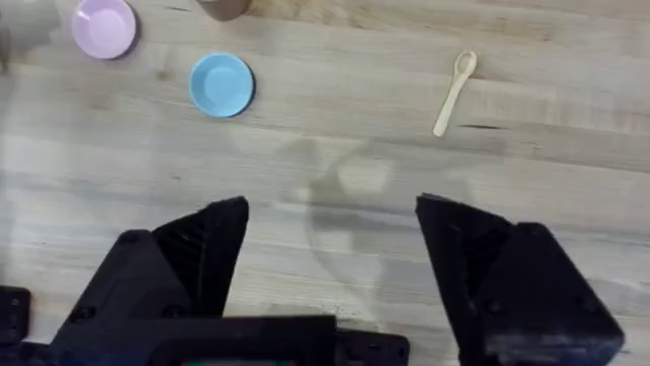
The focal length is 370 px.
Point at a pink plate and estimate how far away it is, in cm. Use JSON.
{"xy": [105, 26], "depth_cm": 46.1}
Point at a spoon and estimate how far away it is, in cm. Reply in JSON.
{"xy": [465, 60], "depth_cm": 45.8}
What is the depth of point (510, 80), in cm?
46.0
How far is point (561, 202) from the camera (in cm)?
46.7
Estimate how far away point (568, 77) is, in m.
0.459
